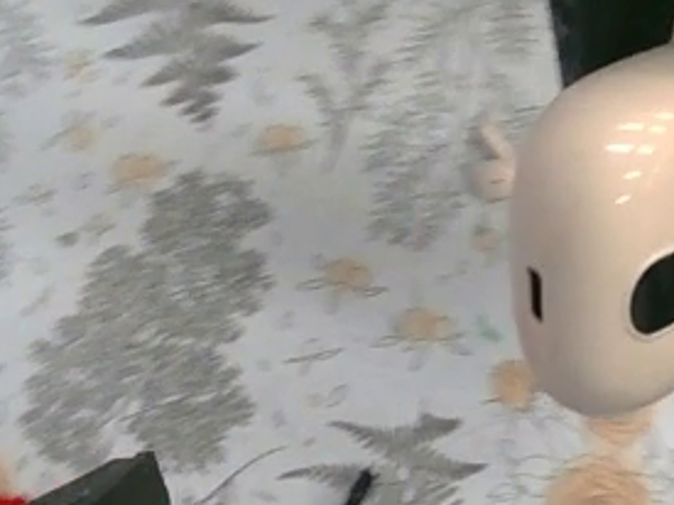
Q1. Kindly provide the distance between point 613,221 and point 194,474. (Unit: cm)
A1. 30.3 cm

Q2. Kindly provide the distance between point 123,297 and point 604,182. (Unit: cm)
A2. 32.0 cm

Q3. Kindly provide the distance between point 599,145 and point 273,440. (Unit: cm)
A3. 29.2 cm

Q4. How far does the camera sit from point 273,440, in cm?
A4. 40.7 cm

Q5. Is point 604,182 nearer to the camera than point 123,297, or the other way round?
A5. point 604,182

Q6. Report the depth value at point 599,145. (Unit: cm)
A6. 13.4 cm

